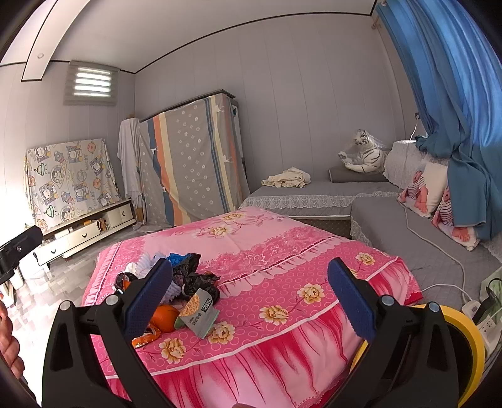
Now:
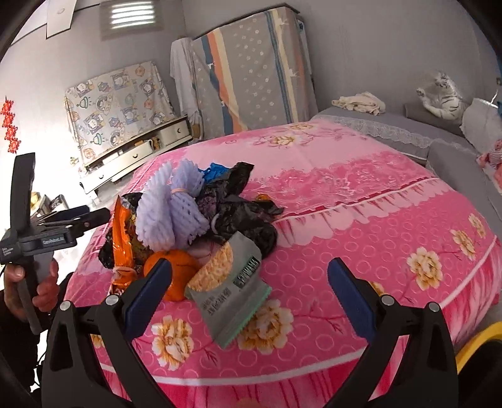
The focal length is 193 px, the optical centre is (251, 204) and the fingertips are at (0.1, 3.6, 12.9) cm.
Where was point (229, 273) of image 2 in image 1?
[199, 306]
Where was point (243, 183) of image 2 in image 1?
[195, 266]
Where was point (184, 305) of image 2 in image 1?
[175, 332]
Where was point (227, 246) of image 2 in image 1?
[195, 295]
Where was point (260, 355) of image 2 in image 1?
[221, 344]
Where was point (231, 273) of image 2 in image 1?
[200, 306]
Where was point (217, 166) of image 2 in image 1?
[175, 255]
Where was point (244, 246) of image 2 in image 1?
[204, 294]
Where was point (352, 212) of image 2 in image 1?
[264, 274]
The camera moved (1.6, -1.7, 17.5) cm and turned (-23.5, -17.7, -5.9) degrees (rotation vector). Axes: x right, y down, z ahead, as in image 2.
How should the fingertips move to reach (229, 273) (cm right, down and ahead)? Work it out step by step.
Match in image 1: (199, 306)
Lens distortion: too large to triangulate
Depth ≈ 13.0 cm
Right of the camera ≈ -1.5 cm
Down from the camera ≈ 4.9 cm
From the fingertips = (right, down, depth) − fingertips = (-1.5, 4.9, 13.0) − (0.1, 3.6, 12.9) = (-1.6, 1.3, 0.1) cm
Between the fingers? maybe
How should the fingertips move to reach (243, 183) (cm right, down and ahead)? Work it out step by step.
Match in image 1: (195, 266)
Lens distortion: too large to triangulate
Depth ≈ 24.1 cm
Right of the camera = (x − centre x) × depth / focal length = (243 − 251) × 24.1 / 193 = -1.0 cm
Down from the camera = (y − centre y) × depth / focal length = (183 − 204) × 24.1 / 193 = -2.6 cm
From the fingertips = (right, down, depth) − fingertips = (-1.0, -2.6, 24.1) − (0.1, 3.6, 12.9) = (-1.1, -6.2, 11.2) cm
Between the fingers? no
